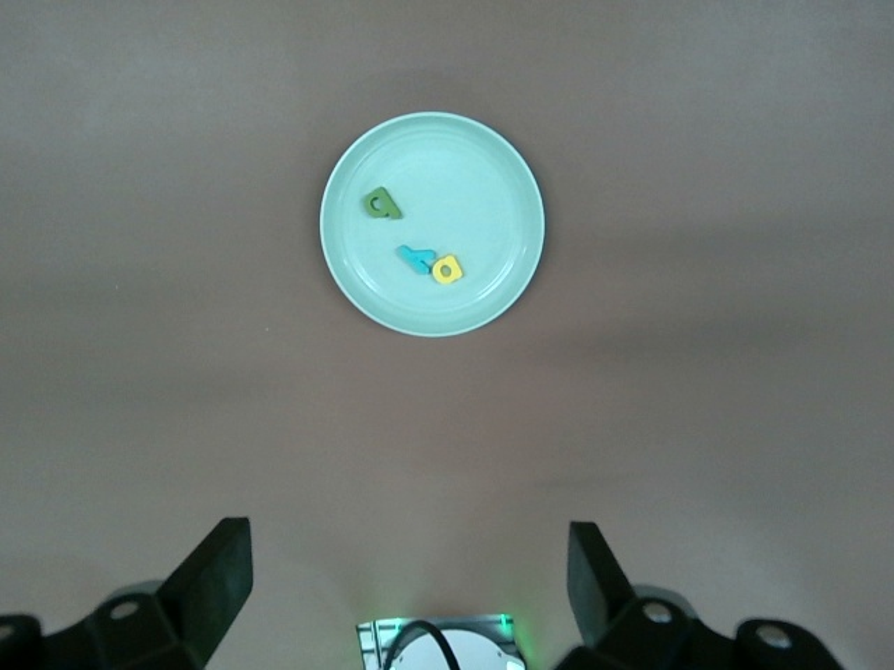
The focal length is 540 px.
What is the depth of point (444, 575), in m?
0.643
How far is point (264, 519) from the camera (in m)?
0.616
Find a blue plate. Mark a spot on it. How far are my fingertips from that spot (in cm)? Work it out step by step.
Where the fingertips would meet: pixel (414, 533), depth ≈ 16.4 cm
Blue plate: pixel (464, 191), depth ≈ 48.5 cm
Ahead = object depth − fingertip depth = 48.5 − 16.4 = 32.1 cm
Right of the fingertips ≈ 2.3 cm
Down from the fingertips ≈ -19.0 cm
Distance = √(ahead² + right² + down²) = √(32.1² + 2.3² + (-19.0)²) = 37.4 cm
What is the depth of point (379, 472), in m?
0.593
